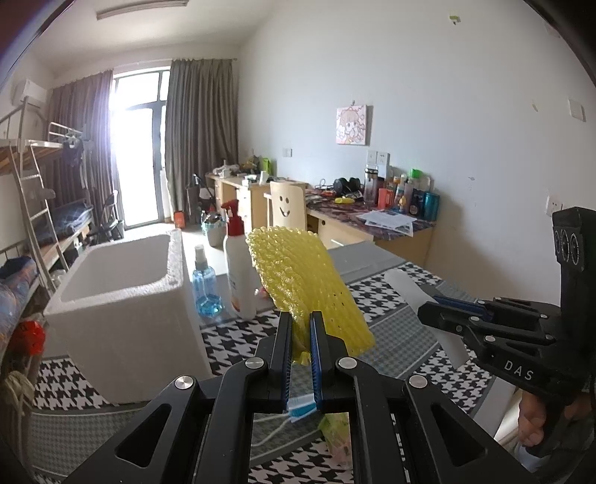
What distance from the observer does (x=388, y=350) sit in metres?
0.324

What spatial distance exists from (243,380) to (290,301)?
6.2 centimetres

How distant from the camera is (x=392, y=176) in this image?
1261mm

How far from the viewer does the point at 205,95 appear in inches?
106.30

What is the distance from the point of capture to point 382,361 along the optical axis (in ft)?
0.997

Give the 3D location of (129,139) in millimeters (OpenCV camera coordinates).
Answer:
(-2641, -1856, 2457)

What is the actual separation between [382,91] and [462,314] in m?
1.549

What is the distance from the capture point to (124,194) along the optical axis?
2.746 metres

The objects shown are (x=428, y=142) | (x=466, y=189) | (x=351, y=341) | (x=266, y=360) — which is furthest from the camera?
(x=428, y=142)

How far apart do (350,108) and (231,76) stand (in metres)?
2.816

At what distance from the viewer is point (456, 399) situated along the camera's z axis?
22.1 cm

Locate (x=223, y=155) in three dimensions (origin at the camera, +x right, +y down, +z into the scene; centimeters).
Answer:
(-123.4, -169.4, 330.8)

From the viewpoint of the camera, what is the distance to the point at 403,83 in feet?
3.204

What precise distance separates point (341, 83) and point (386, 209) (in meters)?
1.106

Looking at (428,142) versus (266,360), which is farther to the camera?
(428,142)

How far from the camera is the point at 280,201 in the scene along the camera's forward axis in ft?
4.230

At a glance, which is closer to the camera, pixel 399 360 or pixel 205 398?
pixel 205 398

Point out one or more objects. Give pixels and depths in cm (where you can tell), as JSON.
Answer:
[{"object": "yellow foam net sleeve", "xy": [306, 287]}, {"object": "red-capped pump bottle", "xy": [238, 272], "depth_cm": 34.4}]
